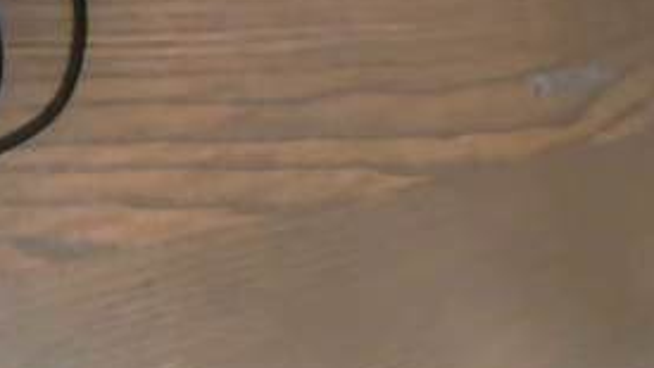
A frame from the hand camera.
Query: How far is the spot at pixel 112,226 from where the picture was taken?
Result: Around 32.8 cm.
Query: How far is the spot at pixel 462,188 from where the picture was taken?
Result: Around 43.0 cm.
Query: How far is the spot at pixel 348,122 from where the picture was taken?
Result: Around 39.8 cm.
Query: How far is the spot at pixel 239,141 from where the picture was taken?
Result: Around 36.4 cm.
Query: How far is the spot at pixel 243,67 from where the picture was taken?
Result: Around 37.2 cm.
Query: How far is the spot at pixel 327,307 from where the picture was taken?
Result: Around 37.3 cm.
